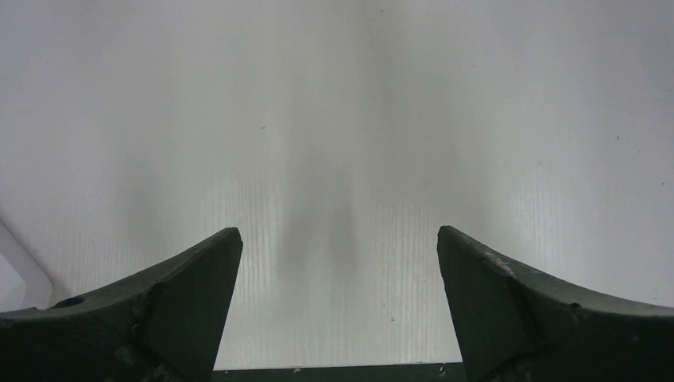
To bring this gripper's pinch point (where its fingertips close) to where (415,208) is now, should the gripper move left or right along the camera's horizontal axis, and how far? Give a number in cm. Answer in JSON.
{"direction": "right", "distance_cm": 5.7}

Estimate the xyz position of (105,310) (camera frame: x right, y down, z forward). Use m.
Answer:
(-0.046, 0.023, 0.066)

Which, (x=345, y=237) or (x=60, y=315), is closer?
(x=60, y=315)

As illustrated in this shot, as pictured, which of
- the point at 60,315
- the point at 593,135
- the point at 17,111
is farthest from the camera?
the point at 593,135

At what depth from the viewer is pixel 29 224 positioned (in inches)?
9.47

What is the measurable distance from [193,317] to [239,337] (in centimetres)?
16.4

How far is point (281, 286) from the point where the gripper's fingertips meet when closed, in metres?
0.12

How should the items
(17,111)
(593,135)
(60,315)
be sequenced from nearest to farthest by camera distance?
1. (60,315)
2. (17,111)
3. (593,135)

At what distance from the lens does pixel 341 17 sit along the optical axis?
264 millimetres

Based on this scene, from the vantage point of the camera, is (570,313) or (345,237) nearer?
(570,313)

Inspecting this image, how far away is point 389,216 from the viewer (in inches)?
10.18

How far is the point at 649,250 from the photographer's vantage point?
0.27 metres

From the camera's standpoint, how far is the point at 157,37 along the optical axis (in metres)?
0.25

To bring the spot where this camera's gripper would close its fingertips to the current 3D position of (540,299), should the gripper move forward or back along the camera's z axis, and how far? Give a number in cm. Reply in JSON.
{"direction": "back", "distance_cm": 7.5}

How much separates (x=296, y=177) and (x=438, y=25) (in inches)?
6.42

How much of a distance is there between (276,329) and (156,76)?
206 millimetres

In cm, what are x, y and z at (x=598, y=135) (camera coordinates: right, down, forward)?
(20.6, -4.6, 27.4)

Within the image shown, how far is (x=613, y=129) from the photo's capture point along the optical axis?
0.904ft

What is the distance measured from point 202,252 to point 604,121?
316 mm

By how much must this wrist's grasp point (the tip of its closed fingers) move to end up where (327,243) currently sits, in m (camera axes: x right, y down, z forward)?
(-0.009, 0.019, 0.105)

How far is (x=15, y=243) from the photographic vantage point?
23.8 centimetres

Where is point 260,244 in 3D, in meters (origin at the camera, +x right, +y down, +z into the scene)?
(-0.060, 0.038, 0.251)

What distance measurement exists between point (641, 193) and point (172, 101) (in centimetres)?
37.5

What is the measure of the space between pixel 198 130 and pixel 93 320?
0.21 m

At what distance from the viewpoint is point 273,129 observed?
25.6 centimetres

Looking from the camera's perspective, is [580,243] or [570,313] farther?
[580,243]

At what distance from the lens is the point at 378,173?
0.851 feet
